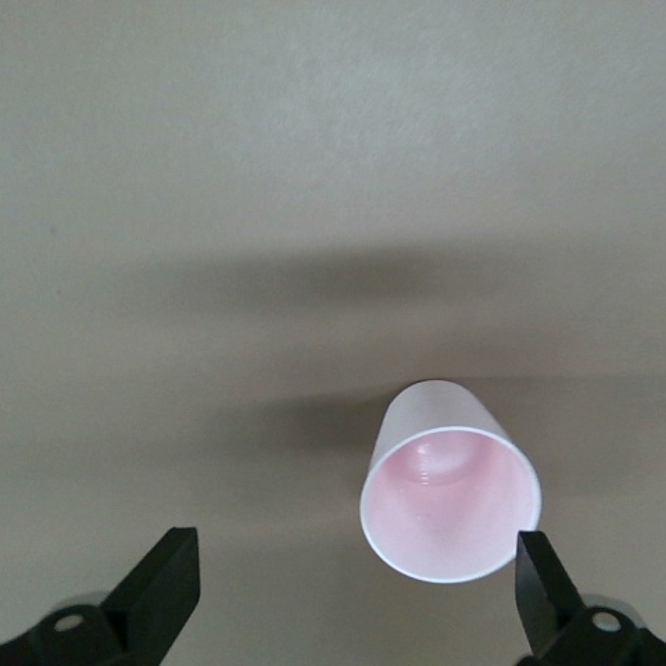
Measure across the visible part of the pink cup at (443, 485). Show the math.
Real size: about 7.7 cm
Opposite edges: (370, 545), (506, 435)
Size in pixels = sqrt((506 - 370)^2 + (545 - 435)^2) = 175 px
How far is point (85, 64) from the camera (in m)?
0.25
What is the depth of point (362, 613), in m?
0.34
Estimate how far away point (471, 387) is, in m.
0.30
